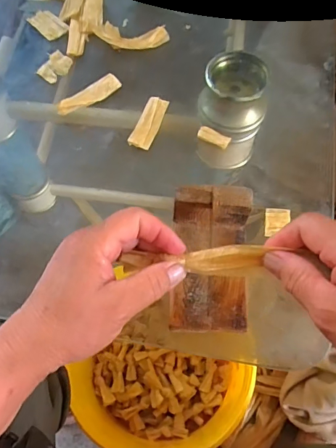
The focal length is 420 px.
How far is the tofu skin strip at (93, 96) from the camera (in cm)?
44.3
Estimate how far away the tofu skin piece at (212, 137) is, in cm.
41.7
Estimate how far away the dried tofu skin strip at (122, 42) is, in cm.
47.9
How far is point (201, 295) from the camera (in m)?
0.308
